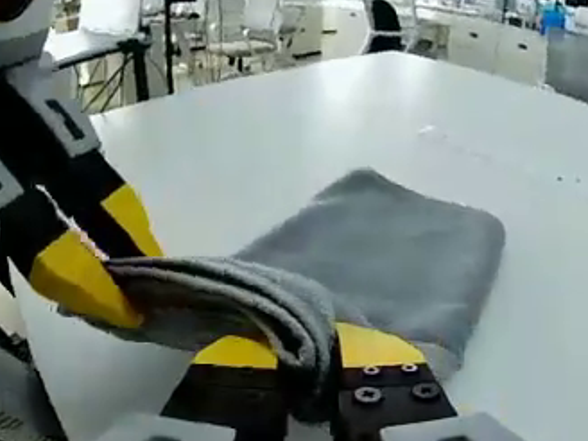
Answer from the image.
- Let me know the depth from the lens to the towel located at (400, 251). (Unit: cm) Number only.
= 33.8
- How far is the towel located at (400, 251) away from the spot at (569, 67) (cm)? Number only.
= 234.9
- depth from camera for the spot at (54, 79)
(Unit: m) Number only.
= 0.160
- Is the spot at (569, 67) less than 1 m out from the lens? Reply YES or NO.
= NO
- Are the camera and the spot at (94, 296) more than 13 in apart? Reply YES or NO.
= NO
